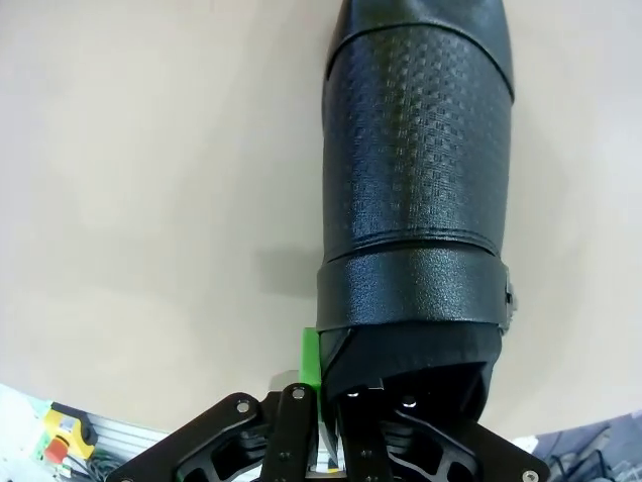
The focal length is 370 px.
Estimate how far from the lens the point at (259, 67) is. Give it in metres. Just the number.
0.160
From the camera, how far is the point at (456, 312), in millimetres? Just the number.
98
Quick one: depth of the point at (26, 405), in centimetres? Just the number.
47.7
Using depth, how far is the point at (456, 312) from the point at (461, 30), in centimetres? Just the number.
10.1
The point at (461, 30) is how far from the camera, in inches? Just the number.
4.5
